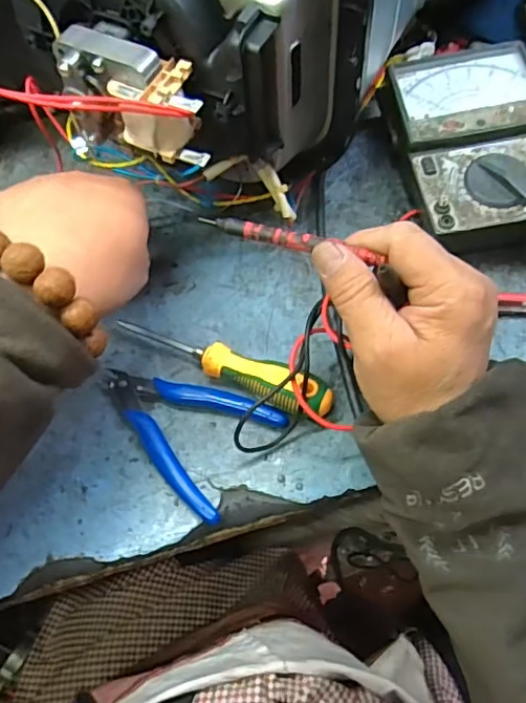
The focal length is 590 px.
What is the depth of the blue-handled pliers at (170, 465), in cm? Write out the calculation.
Edges: (105, 373), (288, 424)
Real span parallel to the image plane ~ 12.3 cm
Span in pixels = sqrt((288 - 105)**2 + (424 - 373)**2) = 190 px
Distance from the camera = focal length * real span / span in pixels = 590 * 12.3 / 190 = 38.2 cm
